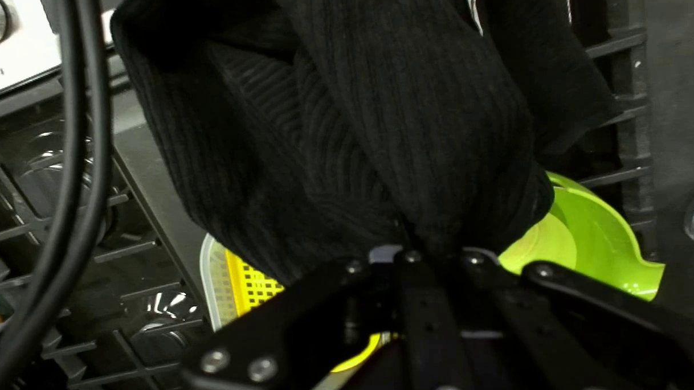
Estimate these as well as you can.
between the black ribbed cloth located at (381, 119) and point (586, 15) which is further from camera Point (586, 15).
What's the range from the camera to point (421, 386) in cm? Roughly 7.0 centimetres.
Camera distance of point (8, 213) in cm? Close to 48.2 centimetres.
